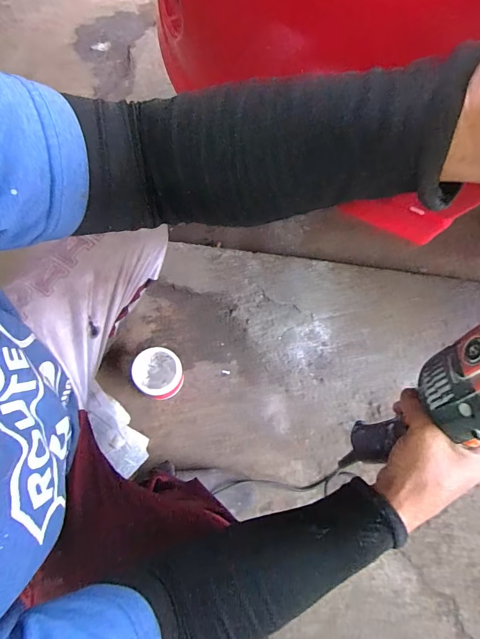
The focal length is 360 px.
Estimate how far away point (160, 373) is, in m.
0.781
